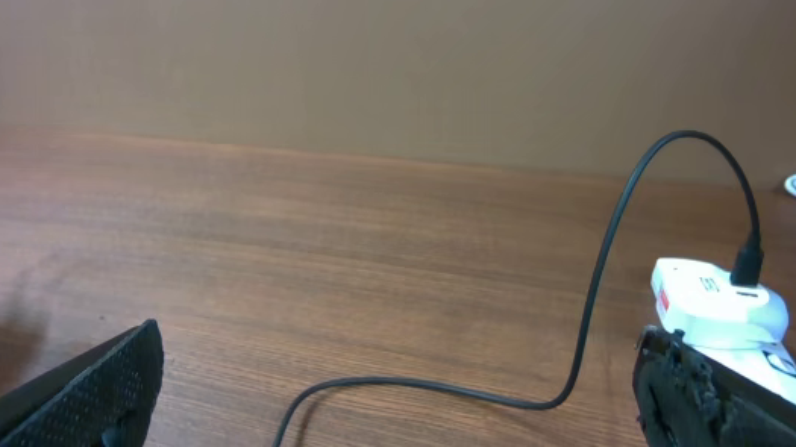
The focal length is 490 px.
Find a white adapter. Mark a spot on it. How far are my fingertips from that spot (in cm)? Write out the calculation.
Where the fingertips would meet: at (398, 353), depth ≈ 9.5 cm
White adapter: at (730, 317), depth ≈ 29.9 cm
Forward = object depth − fingertip depth = 29.9 − 9.5 = 20.4 cm
Right of the fingertips ≈ 20.3 cm
Down from the fingertips ≈ 5.4 cm
Straight-line distance = √(forward² + right² + down²) = √(20.4² + 20.3² + 5.4²) = 29.3 cm
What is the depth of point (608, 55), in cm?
54.2
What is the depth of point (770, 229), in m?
0.49
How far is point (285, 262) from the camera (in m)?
0.44
